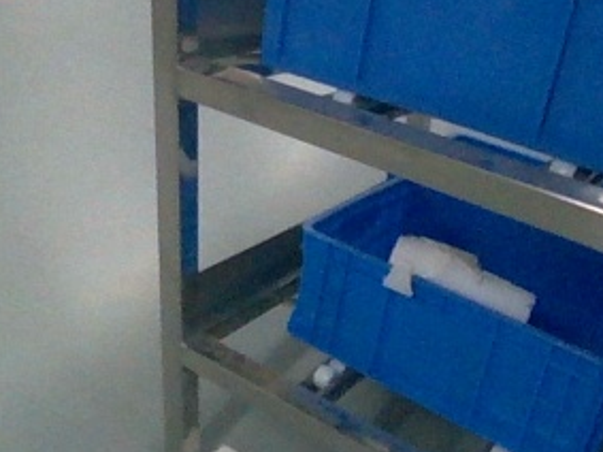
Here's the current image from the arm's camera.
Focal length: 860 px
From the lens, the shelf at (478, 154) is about 797 mm away.
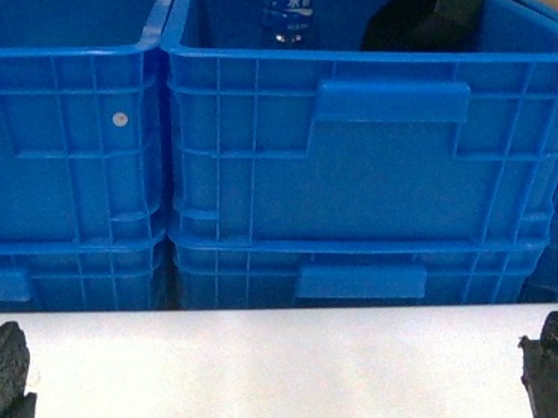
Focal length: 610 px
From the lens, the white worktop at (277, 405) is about 414 mm away.
